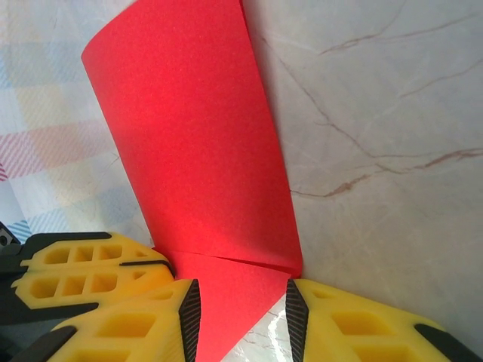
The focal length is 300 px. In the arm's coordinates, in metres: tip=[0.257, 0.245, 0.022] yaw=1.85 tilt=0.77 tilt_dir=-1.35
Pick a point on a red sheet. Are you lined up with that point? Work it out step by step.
Red sheet: pixel (171, 69)
Spot straight below the gripper: (268, 273)
Offset right in the image ≈ -0.042 m
Offset up in the image ≈ 0.064 m
Image right, in the arm's axes = (cos(yaw), sin(yaw)) = (cos(1.85), sin(1.85)) = (-0.276, 0.961)
Image up, in the arm's axes = (-sin(yaw), cos(yaw)) = (-0.961, -0.276)
Move = offset right × image right + offset up × image up = -0.042 × (-0.276, 0.961) + 0.064 × (-0.961, -0.276) = (-0.050, -0.058) m
Target = tip + move = (0.257, 0.245) + (-0.050, -0.058) = (0.207, 0.187) m
Distance to move = √((-0.050)² + (-0.058)²) = 0.077 m
Lined up (within 0.02 m)? 0.077 ≥ 0.02, so no
